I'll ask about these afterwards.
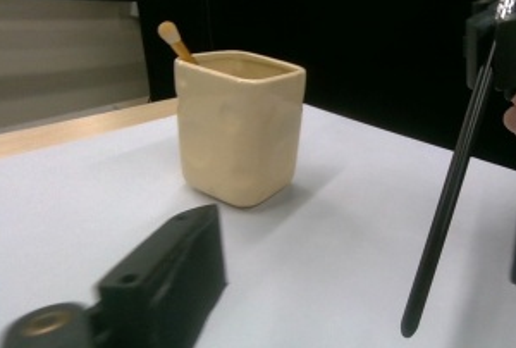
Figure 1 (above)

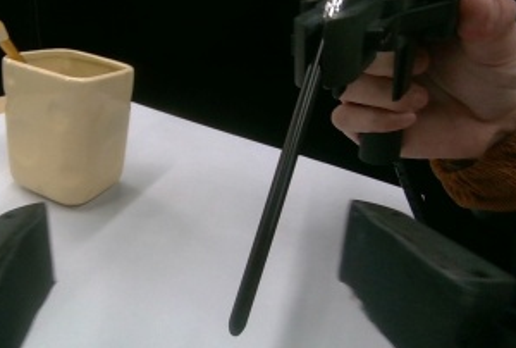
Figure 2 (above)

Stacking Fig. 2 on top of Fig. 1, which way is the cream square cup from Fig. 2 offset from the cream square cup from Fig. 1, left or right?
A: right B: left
B: left
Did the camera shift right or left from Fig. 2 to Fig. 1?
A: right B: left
B: left
